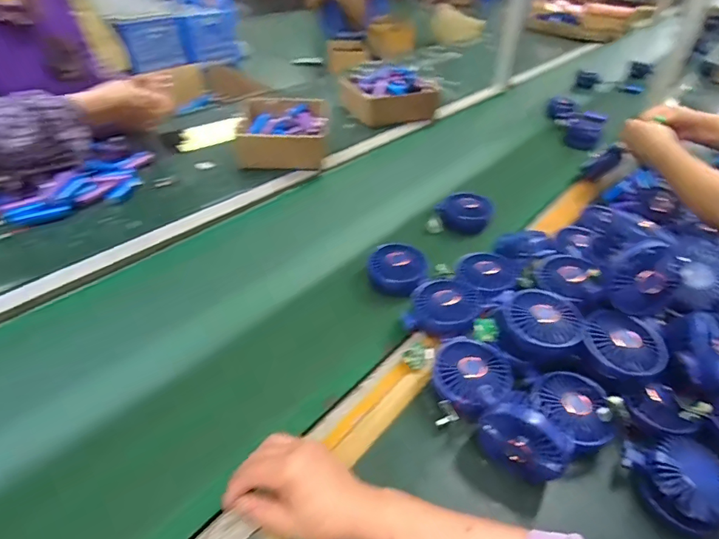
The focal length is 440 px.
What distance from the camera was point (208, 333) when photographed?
2.336 feet

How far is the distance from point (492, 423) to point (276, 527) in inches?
8.63

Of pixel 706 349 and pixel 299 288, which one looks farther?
pixel 299 288

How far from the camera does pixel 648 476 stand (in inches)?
16.55

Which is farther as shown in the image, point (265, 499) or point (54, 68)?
point (54, 68)

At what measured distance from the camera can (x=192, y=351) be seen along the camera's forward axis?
695 millimetres

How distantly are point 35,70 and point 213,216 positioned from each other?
43.5cm

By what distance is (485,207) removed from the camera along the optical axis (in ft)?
2.451

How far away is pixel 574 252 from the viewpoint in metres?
0.594

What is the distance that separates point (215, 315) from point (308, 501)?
16.27 inches

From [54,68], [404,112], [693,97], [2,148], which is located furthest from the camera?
[693,97]

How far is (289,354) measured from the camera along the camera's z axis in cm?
74.2

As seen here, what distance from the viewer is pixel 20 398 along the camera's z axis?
0.550 meters

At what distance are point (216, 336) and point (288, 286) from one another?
137 millimetres

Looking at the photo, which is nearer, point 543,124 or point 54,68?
point 54,68

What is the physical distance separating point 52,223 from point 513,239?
71.3cm

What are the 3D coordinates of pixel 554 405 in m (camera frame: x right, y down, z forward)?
(0.210, 0.146, 0.455)

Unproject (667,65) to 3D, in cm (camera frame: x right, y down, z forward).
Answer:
(91.5, -60.5, 122.6)

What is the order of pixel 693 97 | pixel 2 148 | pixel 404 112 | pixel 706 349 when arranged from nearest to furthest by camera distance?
pixel 706 349 → pixel 2 148 → pixel 404 112 → pixel 693 97

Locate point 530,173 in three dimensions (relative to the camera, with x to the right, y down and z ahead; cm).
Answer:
(52.9, -29.5, 131.1)

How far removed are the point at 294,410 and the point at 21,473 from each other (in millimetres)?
336

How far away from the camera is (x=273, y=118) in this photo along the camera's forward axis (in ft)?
3.156

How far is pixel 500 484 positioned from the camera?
0.443 m
